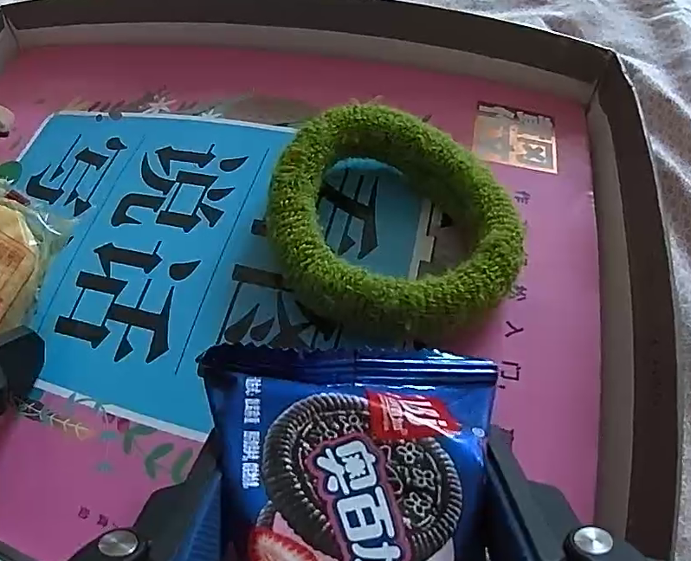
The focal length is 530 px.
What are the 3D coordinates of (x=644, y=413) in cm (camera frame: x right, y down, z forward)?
(7.6, 3.3, 11.8)

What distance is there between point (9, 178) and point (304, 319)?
0.471ft

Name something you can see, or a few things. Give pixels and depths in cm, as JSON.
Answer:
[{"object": "blue Oreo packet", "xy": [355, 502], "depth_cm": 9.3}]

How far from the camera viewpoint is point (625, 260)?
0.15 m

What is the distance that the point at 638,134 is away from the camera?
15.9 cm

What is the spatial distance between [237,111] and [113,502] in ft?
0.49

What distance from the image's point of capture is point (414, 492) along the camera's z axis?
93mm

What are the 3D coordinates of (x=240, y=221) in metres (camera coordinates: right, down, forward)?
(-0.034, -0.019, 0.172)

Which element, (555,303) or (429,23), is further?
(429,23)

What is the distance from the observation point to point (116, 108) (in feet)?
0.67

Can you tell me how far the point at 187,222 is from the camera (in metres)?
0.17

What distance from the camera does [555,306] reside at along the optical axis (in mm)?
152

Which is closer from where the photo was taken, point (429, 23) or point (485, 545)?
point (485, 545)

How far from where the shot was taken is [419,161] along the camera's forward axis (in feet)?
0.54

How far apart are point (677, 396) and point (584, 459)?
3.2cm

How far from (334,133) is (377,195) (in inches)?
1.06

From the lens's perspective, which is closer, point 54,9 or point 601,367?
point 601,367

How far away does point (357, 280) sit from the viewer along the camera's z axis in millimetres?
137
